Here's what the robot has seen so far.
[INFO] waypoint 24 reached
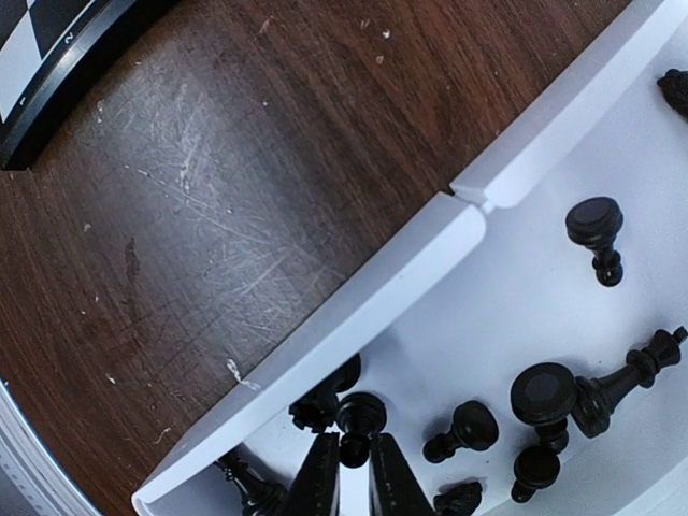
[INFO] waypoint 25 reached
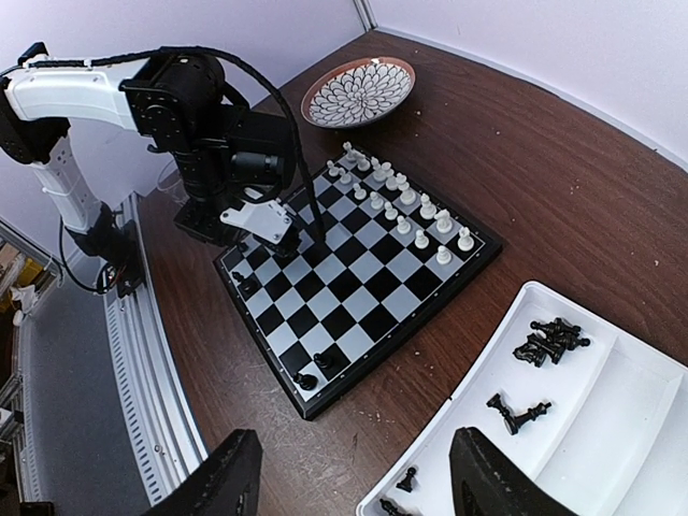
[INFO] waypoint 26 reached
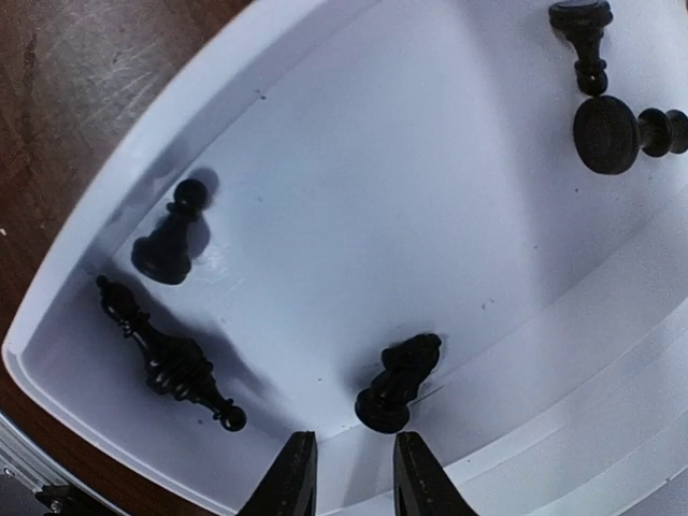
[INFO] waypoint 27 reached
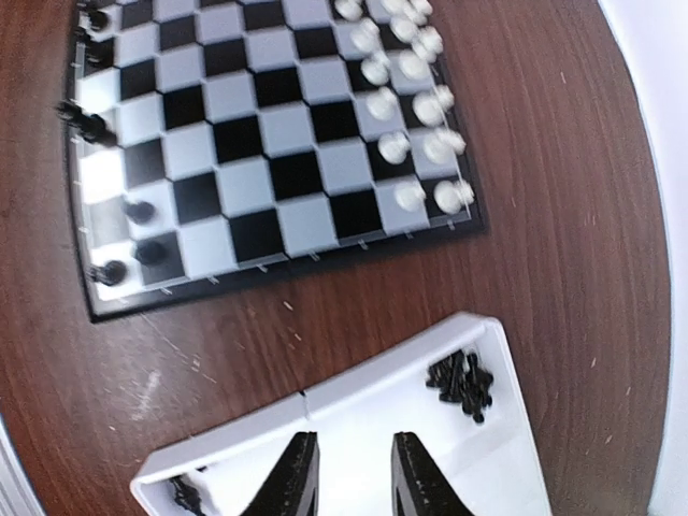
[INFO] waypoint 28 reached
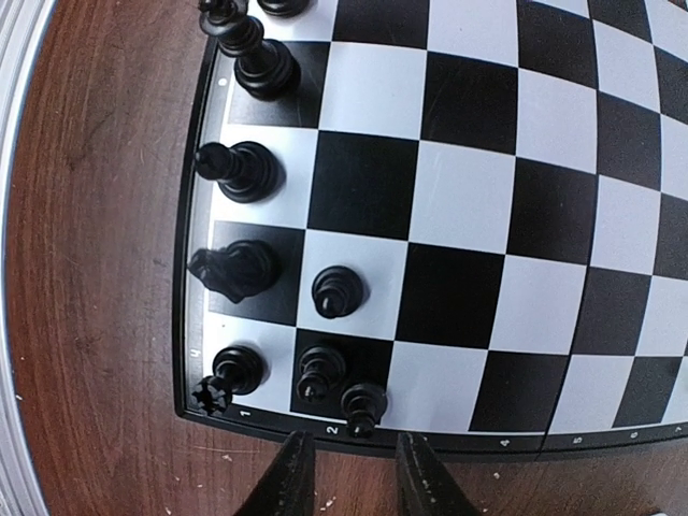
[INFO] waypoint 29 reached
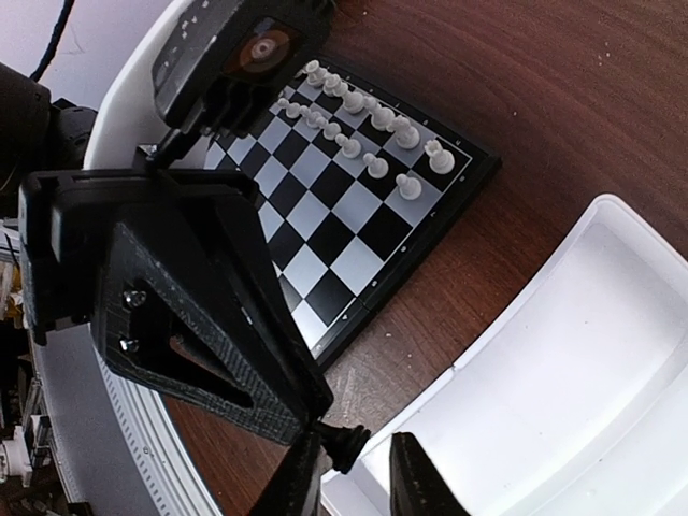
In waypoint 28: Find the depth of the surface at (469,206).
About 4.2 inches
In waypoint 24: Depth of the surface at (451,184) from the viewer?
About 3.4 inches
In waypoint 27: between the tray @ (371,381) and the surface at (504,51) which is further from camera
The surface at (504,51)
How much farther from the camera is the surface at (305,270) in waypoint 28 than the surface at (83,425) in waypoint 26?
1.7 inches
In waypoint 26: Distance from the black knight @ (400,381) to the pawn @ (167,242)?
About 3.0 inches
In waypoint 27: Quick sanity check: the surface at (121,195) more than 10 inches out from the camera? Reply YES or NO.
NO
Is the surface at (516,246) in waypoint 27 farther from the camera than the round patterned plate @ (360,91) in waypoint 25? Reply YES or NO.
NO
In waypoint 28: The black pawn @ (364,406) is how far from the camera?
About 4.3 inches
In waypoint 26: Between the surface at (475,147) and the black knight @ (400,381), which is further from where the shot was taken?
The black knight @ (400,381)
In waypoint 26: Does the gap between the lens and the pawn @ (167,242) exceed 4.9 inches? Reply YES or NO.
NO
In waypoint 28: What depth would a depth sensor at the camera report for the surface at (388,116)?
About 4.2 inches
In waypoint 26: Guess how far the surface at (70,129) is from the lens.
About 2.9 inches
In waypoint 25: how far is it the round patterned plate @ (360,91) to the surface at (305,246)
About 13.3 inches
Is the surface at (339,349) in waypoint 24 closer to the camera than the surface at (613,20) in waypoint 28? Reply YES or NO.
YES
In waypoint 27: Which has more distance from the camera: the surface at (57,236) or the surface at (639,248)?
The surface at (639,248)
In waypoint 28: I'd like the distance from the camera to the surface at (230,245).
About 4.3 inches
